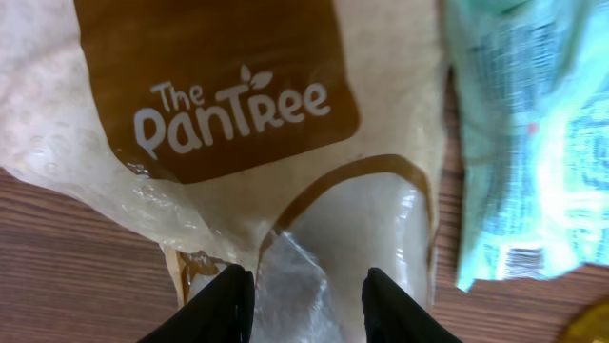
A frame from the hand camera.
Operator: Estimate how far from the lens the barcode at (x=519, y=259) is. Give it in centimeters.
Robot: 14.1
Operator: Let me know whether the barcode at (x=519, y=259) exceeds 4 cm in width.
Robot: no
